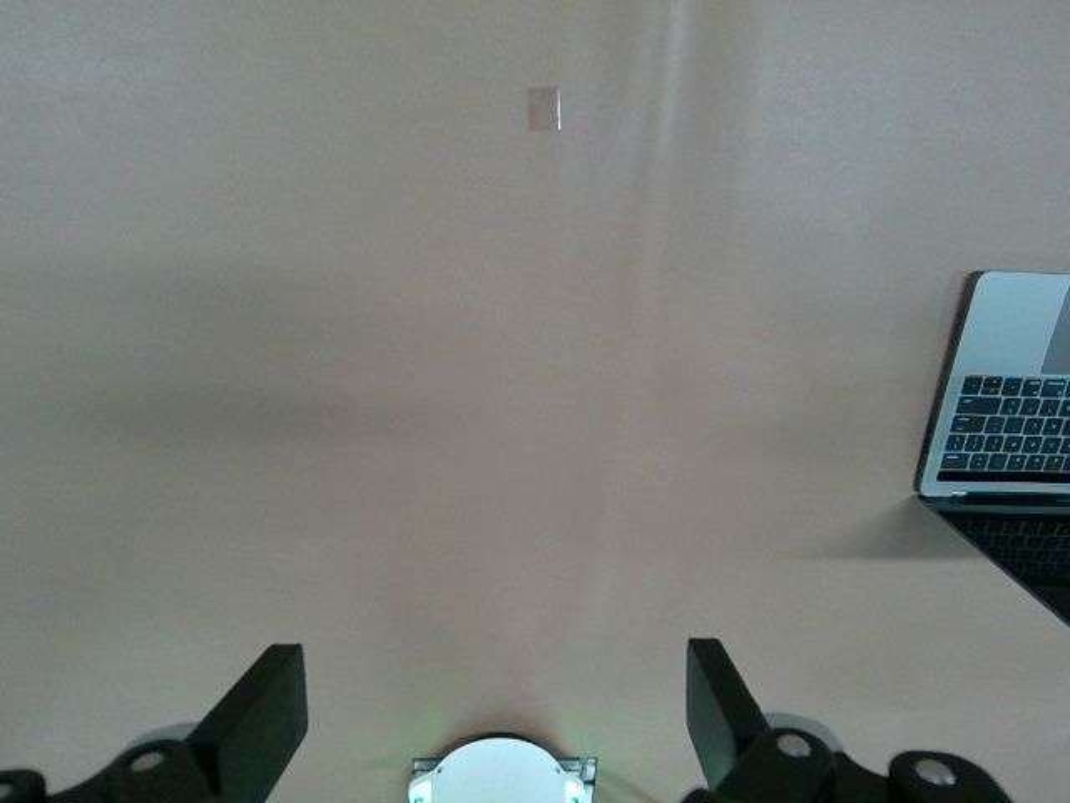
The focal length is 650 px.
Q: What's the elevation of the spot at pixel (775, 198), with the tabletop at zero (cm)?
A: 0.0 cm
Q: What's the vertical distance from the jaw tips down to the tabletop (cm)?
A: 38.8 cm
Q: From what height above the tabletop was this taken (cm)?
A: 52.1 cm
